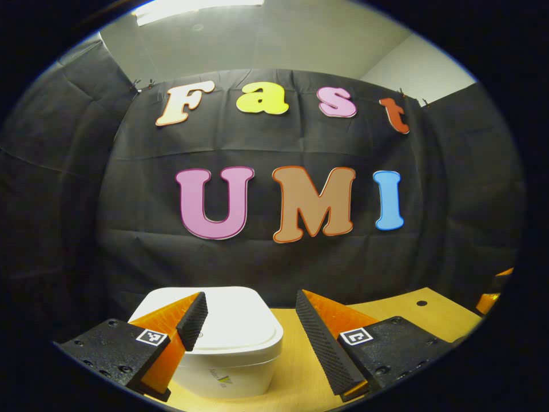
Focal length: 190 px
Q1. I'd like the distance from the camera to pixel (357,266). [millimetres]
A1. 663 millimetres

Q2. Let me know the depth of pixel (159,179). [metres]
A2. 0.612 metres

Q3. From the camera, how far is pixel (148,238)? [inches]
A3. 23.3 inches

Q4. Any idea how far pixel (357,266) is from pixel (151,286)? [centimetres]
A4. 89.2 centimetres

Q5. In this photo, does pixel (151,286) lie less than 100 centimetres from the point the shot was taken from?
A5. yes

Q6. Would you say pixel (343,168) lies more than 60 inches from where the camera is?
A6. no

